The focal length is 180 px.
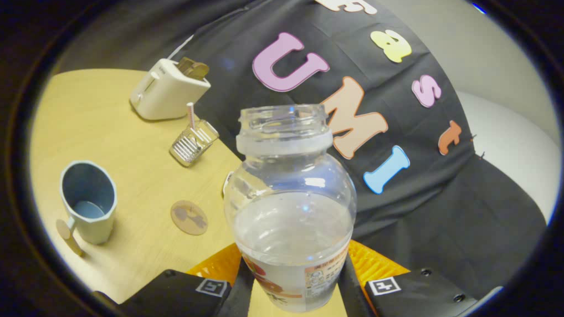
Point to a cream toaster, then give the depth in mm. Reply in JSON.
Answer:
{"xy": [169, 90], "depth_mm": 359}

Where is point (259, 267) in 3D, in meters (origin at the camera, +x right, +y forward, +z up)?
(-0.014, 0.080, -0.066)

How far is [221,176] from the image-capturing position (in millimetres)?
490

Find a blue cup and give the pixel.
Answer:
(88, 200)

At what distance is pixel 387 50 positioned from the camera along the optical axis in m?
0.669

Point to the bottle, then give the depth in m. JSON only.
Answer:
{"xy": [291, 204], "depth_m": 0.074}

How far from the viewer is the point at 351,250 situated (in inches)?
4.19

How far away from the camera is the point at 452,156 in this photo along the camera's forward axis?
78.3 cm

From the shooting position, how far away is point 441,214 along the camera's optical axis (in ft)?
2.280

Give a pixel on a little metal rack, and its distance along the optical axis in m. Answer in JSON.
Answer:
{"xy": [194, 143], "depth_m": 0.384}

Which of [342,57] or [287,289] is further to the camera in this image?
[342,57]

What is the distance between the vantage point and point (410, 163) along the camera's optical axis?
81.4 cm

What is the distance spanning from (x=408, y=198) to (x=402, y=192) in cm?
7.5

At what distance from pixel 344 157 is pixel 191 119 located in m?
0.688

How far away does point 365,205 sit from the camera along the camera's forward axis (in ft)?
2.808

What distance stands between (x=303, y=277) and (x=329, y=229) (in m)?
0.036

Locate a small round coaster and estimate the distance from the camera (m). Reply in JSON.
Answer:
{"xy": [189, 216], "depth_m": 0.277}

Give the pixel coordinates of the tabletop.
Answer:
(125, 126)

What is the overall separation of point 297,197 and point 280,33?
0.945 m

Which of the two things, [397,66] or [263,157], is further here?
[397,66]

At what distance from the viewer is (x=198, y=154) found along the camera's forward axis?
0.405 metres

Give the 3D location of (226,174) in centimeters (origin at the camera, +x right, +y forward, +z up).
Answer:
(-16.4, 51.9, -5.4)

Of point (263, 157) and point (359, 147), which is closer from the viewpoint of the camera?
point (263, 157)
